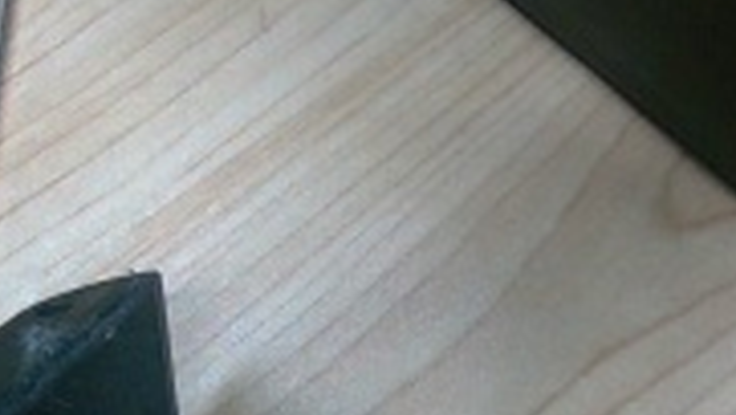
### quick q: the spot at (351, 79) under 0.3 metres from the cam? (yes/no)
yes

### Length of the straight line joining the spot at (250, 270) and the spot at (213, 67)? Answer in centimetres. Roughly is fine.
3 centimetres

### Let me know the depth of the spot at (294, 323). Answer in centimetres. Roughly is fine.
11 centimetres

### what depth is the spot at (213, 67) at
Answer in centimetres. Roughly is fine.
13 centimetres

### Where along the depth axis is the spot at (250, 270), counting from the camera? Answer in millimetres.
109 millimetres

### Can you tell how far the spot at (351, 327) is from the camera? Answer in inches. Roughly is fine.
4 inches

